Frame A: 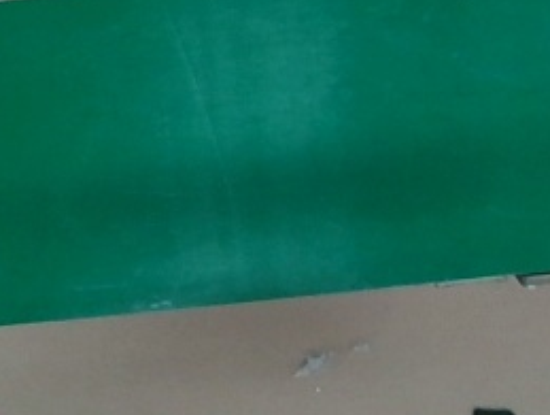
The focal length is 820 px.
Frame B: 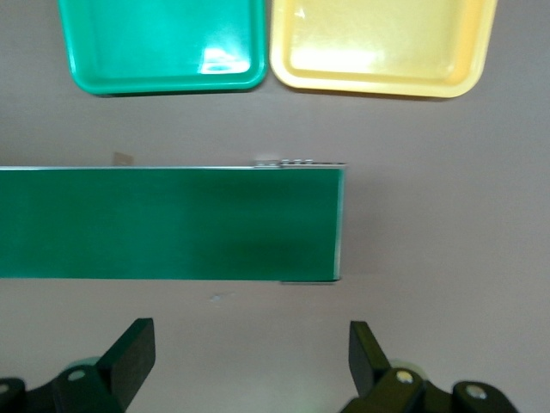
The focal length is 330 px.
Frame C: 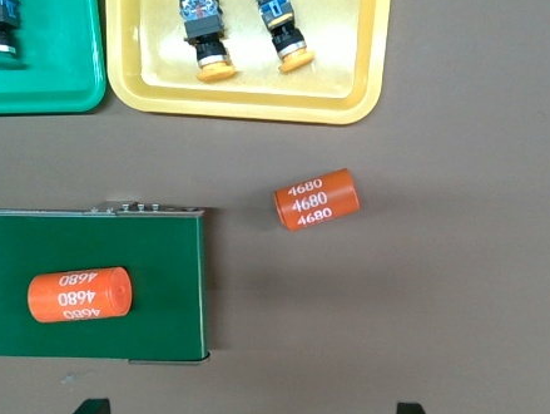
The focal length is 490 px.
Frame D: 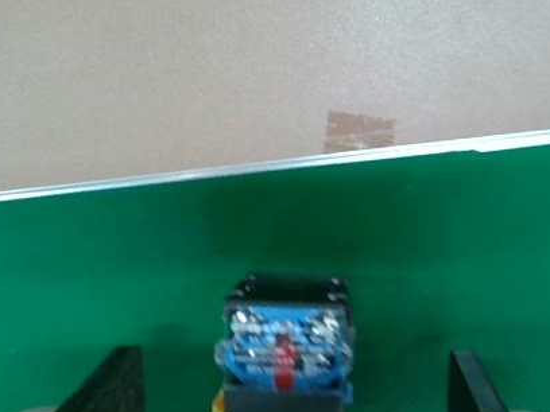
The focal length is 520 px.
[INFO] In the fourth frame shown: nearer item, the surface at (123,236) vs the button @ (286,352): the button @ (286,352)
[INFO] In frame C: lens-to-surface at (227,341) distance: 56.2cm
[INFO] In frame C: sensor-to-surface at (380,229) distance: 52.7cm
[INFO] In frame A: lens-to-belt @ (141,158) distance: 37.1cm
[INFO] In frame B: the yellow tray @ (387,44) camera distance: 42.9cm
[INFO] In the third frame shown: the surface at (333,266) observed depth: 53.8cm
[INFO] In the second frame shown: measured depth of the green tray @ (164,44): 43.4cm
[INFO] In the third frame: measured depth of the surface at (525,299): 53.3cm
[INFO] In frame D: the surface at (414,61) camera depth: 21.1cm
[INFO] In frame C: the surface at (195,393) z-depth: 57.7cm
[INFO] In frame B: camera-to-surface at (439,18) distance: 42.1cm
